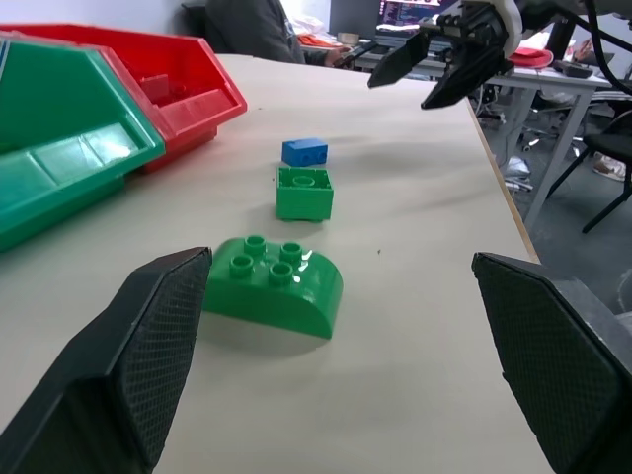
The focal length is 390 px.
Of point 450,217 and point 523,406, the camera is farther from point 450,217.
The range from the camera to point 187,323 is 0.084 m.
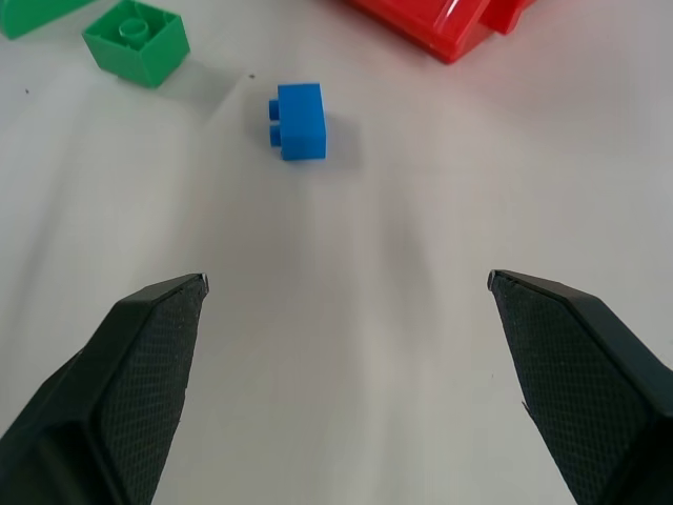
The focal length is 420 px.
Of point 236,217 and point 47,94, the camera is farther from point 47,94.
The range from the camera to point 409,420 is 0.137 m.
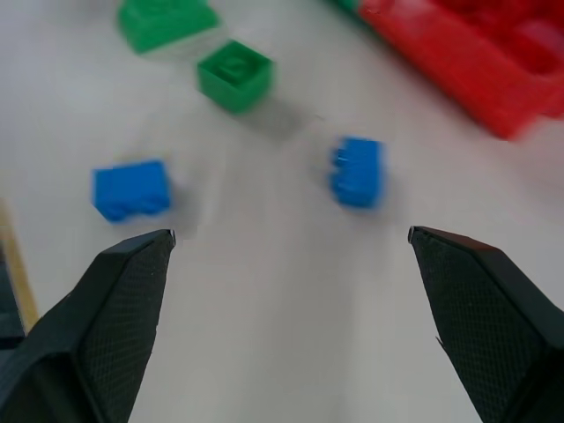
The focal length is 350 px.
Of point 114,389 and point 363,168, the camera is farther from point 363,168.
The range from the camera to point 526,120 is 0.176 m.
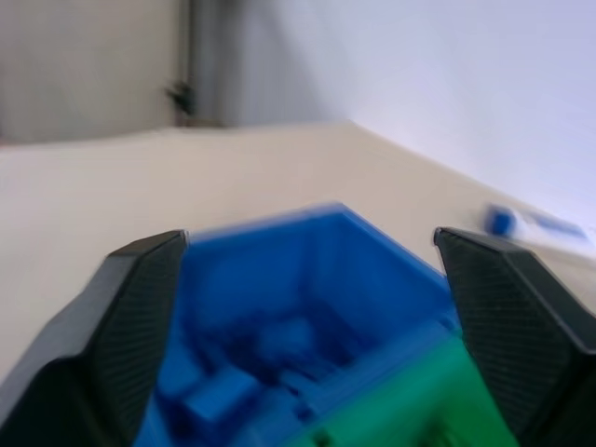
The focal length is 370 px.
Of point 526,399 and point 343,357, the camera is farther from point 343,357.
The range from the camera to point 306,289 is 0.270 m.
